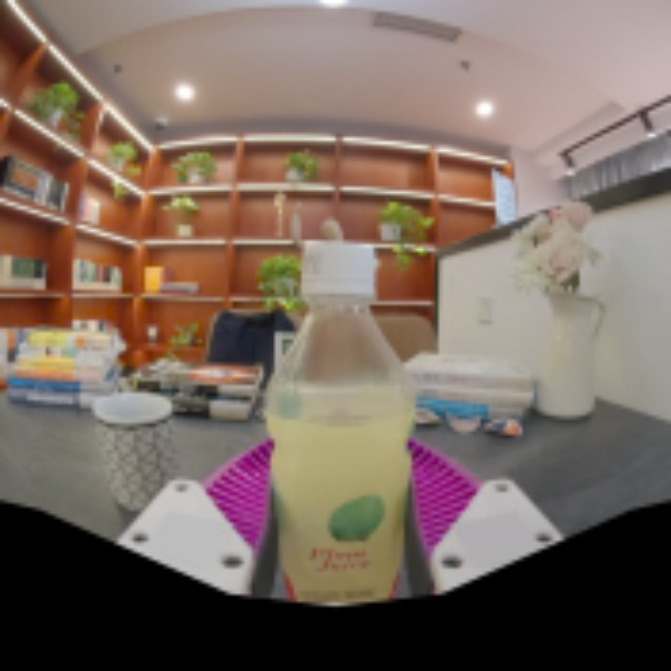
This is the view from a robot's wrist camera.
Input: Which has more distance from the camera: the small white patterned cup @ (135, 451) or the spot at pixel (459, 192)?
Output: the spot at pixel (459, 192)
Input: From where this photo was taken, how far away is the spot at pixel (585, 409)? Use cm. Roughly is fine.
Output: 43cm
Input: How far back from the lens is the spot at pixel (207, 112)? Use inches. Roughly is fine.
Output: 81in
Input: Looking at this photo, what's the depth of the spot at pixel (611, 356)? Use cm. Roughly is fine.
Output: 49cm
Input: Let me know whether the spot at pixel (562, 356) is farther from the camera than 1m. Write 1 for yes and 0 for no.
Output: 0
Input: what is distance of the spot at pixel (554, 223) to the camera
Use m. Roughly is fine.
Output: 0.48m
